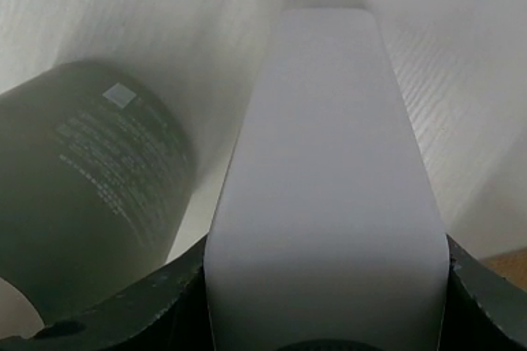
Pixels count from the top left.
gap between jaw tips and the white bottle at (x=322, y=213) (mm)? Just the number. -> 49
